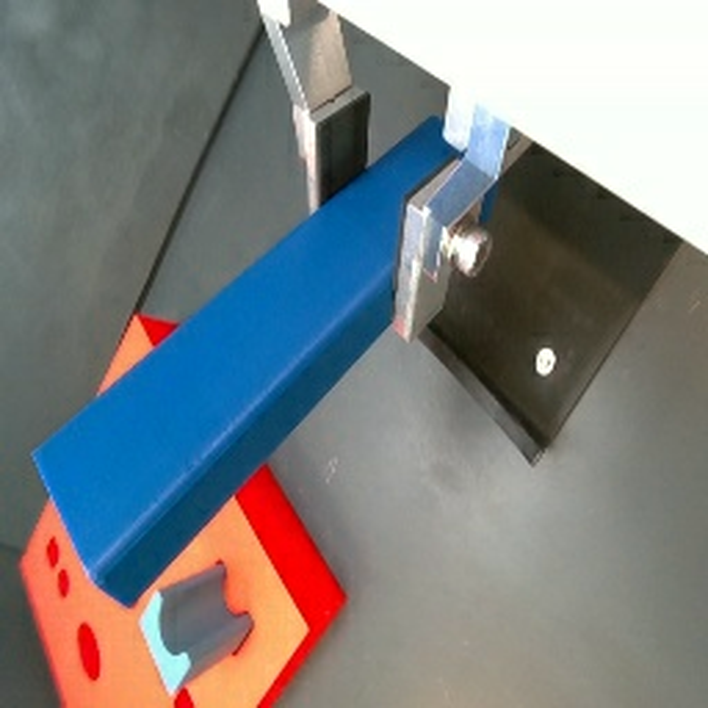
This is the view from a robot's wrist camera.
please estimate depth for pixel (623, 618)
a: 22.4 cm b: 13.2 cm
a
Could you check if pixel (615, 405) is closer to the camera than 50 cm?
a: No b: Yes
b
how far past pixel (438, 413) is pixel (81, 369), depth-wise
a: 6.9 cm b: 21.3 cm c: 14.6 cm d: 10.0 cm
c
